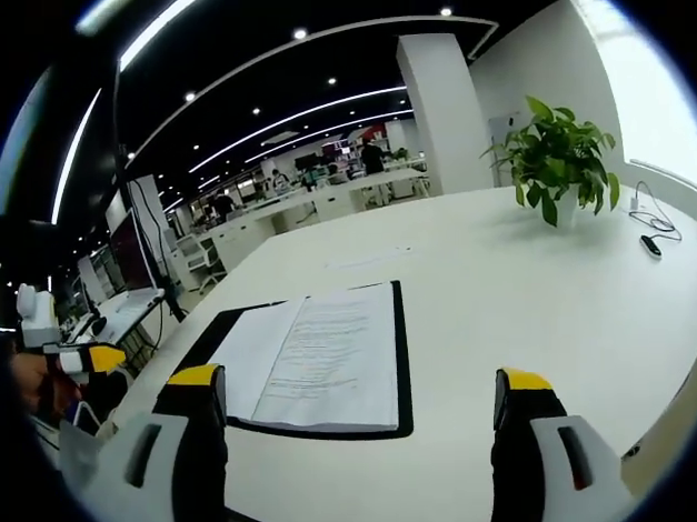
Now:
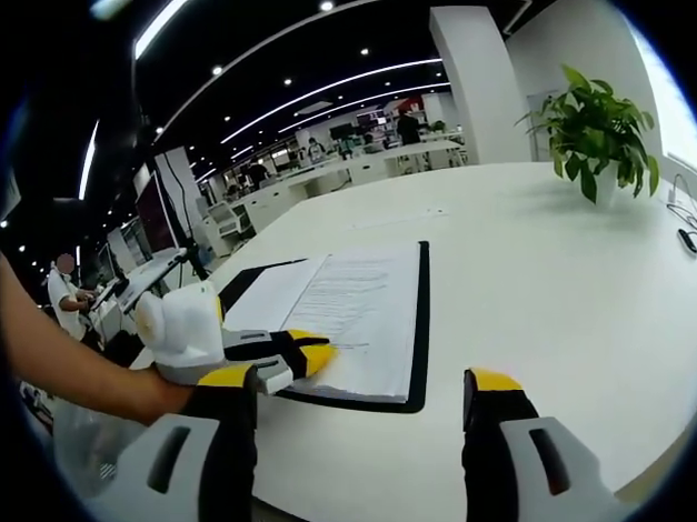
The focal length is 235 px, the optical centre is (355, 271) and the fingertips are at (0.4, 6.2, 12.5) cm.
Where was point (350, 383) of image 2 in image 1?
[342, 416]
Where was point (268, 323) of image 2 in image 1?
[257, 368]
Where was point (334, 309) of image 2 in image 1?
[319, 351]
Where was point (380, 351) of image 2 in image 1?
[368, 386]
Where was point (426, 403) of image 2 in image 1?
[414, 428]
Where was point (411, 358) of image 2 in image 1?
[396, 390]
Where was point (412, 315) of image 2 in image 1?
[393, 352]
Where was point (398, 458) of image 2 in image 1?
[396, 475]
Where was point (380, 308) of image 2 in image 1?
[363, 347]
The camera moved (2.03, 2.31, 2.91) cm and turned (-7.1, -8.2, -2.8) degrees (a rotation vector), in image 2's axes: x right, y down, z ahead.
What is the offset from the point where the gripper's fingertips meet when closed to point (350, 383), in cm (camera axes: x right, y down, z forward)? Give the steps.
Match in image 1: (342, 416)
Lens distortion: large, but it has little effect on this depth
Without the rotation = (342, 416) rotated by (7.1, 8.2, 2.8) degrees = (370, 379)
Parallax in x = 370 - 350 = 20 px
Pixels from centre = 370 - 355 = 15 px
Depth = (focal length · move right - pixels from centre · move ahead) / parallax = (235 · 2.03 - 15 · 2.91) / 20 = (477.05 - 43.65) / 20 = 433.4 / 20 = 21.7 cm
Right of the camera ≈ -0.5 cm
Down from the camera ≈ 11.2 cm
From the fingertips = (right, down, depth) - fingertips = (-0.5, 11.2, 21.7) - (0.4, 6.2, 12.5) = (-0.9, 5.0, 9.2) cm
If I closed now, would that point be between the fingertips? no
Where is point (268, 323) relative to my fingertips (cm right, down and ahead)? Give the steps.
Match in image 1: (257, 368)
Lens distortion: too large to triangulate
Estimated depth ≈ 33.9 cm
Right of the camera ≈ -13.4 cm
Down from the camera ≈ 8.0 cm
From the fingertips = (right, down, depth) - fingertips = (-13.4, 8.0, 33.9) - (0.4, 6.2, 12.5) = (-13.8, 1.8, 21.4) cm
If I closed now, would that point be between the fingertips? no
